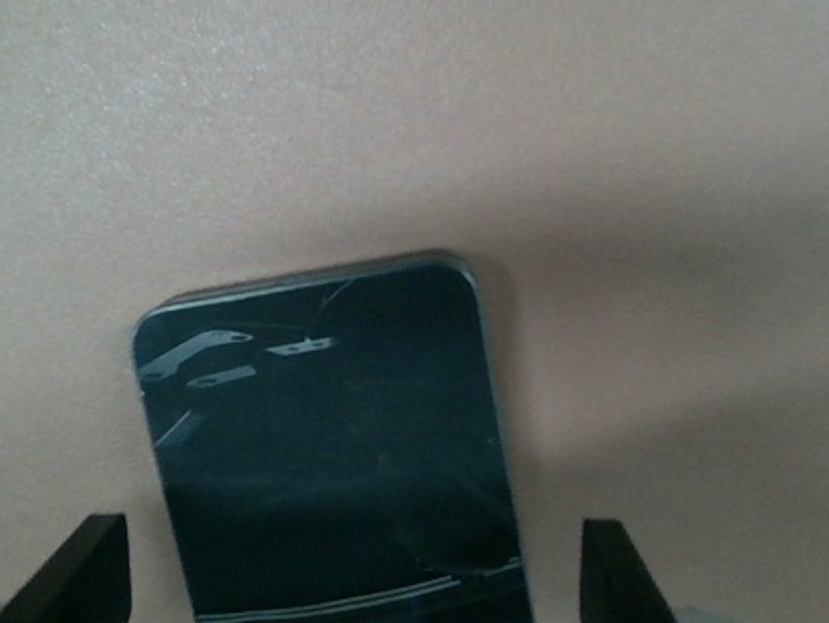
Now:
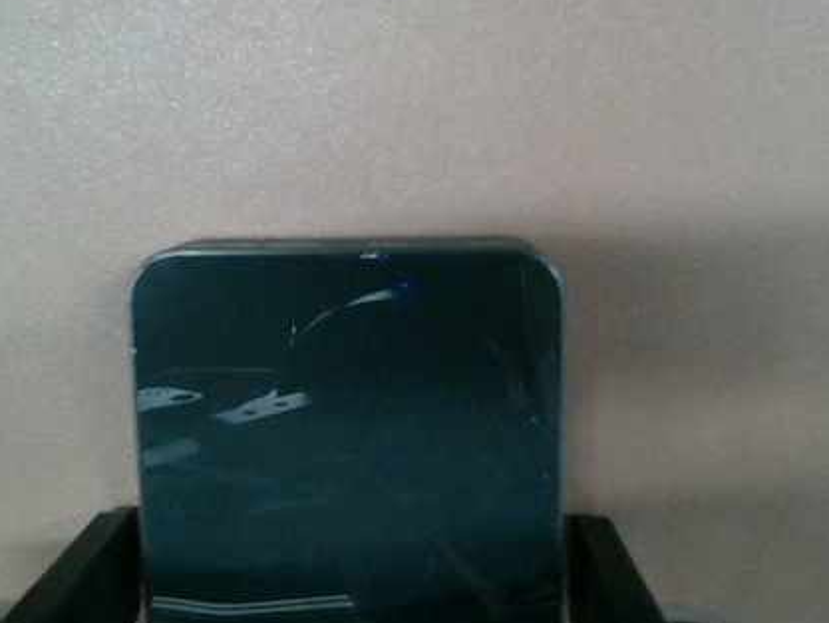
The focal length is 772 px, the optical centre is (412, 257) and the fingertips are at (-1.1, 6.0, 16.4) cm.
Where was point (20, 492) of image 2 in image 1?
[66, 513]
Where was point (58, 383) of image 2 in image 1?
[85, 419]
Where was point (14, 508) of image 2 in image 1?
[63, 526]
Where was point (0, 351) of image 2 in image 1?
[34, 399]
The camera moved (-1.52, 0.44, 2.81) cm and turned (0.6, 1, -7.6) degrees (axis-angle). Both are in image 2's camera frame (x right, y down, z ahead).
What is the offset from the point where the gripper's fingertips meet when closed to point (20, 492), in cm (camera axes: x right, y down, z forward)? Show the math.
Same point in image 1: (66, 513)
Lens distortion: small, but the point shifts too little to triangulate reliably
Depth ~ 14.7 cm
Right of the camera = (x - centre x) * depth / focal length = (20 - 412) * 14.7 / 772 = -7.5 cm
Down from the camera = (y - centre y) * depth / focal length = (492 - 257) * 14.7 / 772 = 4.5 cm
Offset = (right, down, depth) - fingertips = (-7.5, 4.5, 14.7) - (-1.1, 6.0, 16.4) = (-6.4, -1.5, -1.7) cm
Between the fingers? no
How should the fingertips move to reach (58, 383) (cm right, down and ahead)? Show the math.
Same point in image 1: (85, 419)
Lens distortion: small
With the camera's turn undone = (85, 419) rotated by (-0.6, -1, 7.6) degrees = (49, 383)
Parallax in x = 49 - 58 = -9 px, too small to triangulate
Depth ~ 14.5 cm
Right of the camera = (x - centre x) * depth / focal length = (58 - 412) * 14.5 / 772 = -6.6 cm
Down from the camera = (y - centre y) * depth / focal length = (383 - 257) * 14.5 / 772 = 2.4 cm
Offset = (right, down, depth) - fingertips = (-6.6, 2.4, 14.5) - (-1.1, 6.0, 16.4) = (-5.5, -3.6, -1.9) cm
Between the fingers? no
